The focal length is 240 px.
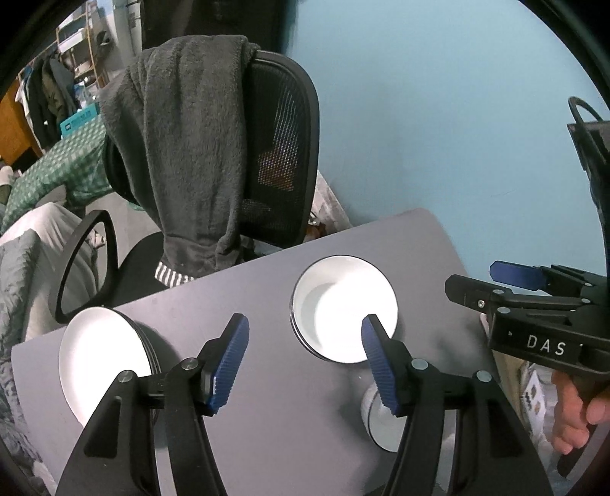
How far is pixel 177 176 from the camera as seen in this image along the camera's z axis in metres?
0.35

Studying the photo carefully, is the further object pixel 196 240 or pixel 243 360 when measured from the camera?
pixel 196 240

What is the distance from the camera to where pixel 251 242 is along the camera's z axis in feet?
1.74

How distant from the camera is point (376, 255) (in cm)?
33.1

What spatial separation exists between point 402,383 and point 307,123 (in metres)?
0.28

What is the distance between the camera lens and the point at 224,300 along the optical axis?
275mm

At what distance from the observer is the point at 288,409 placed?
0.23 metres

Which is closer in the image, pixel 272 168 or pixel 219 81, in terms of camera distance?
pixel 219 81

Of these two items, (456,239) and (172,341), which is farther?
(456,239)

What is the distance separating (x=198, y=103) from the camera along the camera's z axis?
0.25m

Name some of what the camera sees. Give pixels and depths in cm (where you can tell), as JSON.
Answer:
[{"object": "grey table", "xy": [275, 420], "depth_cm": 22.6}, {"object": "black mesh office chair", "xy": [282, 152]}, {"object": "white bowl", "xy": [381, 424]}, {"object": "grey fleece", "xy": [183, 145], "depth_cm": 30.4}]

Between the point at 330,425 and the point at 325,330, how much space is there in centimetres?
12.4

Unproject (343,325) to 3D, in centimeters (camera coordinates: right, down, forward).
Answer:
(4.9, 8.4, 27.8)

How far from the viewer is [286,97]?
24.5 cm

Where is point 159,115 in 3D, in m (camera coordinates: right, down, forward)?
(-0.220, -0.215, 0.256)

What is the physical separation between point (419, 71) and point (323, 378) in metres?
0.49

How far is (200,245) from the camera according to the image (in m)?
0.49

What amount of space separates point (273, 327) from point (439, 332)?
0.798 feet
